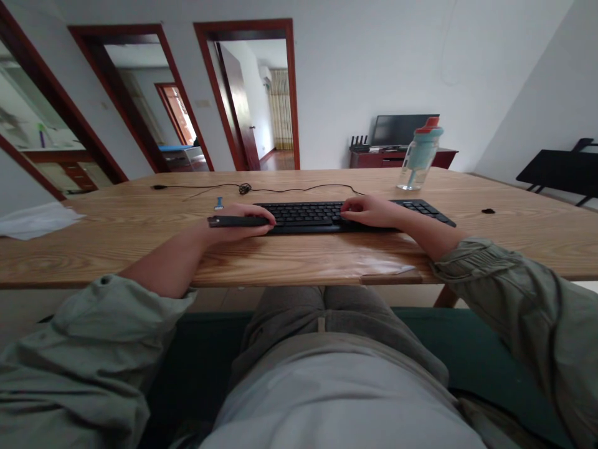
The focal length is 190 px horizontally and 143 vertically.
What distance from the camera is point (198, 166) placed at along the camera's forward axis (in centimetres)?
475.5

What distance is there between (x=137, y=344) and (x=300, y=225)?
0.987ft

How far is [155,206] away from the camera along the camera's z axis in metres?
0.534

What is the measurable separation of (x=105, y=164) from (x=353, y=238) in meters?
3.057

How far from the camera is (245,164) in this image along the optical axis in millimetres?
2731

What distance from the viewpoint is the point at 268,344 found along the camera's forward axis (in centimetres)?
37.2

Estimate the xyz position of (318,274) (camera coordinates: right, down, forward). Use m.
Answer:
(0.029, 0.097, 0.284)

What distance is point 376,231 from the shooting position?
1.235 ft

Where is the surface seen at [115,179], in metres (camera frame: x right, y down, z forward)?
(-2.259, -0.737, 2.415)

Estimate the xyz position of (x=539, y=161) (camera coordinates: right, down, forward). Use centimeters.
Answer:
(234.3, -81.0, 178.2)

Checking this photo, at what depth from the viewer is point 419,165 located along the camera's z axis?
0.544 metres

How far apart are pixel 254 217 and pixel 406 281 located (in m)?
0.261

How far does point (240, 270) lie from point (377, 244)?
0.237 metres

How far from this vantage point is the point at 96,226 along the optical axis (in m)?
0.434

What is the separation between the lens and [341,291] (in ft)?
1.960

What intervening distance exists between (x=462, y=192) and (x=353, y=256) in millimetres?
512

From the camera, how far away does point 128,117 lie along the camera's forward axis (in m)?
2.239

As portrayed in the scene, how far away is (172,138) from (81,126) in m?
4.664
